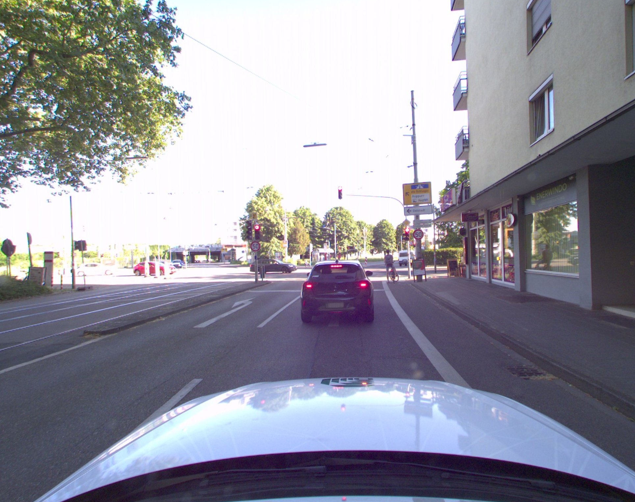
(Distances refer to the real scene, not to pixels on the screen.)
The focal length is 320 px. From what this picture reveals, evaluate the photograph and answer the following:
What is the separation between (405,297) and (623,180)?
663cm

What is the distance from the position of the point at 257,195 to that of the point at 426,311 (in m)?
57.6

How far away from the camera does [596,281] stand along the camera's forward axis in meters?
6.53

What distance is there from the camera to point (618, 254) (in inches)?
254

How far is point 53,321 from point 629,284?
1378cm

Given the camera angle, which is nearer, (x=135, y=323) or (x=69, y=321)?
(x=135, y=323)

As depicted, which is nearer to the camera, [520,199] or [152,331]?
[152,331]

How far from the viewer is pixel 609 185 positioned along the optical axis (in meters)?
6.51

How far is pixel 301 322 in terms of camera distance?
24.3 ft

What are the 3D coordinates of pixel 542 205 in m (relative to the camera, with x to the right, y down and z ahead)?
(6.57, -1.31, 8.79)

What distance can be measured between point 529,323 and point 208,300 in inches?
370

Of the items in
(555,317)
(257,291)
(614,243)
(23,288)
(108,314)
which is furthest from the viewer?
(23,288)

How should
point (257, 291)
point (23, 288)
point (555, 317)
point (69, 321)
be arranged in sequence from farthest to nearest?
point (23, 288) > point (257, 291) > point (69, 321) > point (555, 317)

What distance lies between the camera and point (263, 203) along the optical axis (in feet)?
194

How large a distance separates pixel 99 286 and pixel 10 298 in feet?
22.7

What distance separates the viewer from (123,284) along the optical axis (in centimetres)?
2361

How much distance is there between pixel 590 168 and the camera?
6586mm

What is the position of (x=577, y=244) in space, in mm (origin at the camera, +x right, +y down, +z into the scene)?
(6055, -145, 6926)

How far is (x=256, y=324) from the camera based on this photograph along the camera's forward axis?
734 cm

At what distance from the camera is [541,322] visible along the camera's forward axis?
18.9 ft

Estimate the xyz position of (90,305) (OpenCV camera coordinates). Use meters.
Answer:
(-7.70, 1.87, 11.57)

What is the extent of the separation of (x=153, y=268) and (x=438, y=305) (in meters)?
32.8
